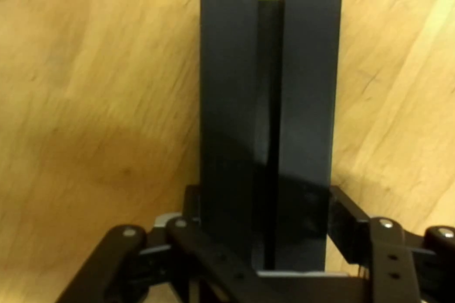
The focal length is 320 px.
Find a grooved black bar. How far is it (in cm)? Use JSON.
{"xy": [311, 15], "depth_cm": 14.4}
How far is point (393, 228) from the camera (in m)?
0.12
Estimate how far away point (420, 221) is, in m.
0.18
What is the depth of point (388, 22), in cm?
16.9
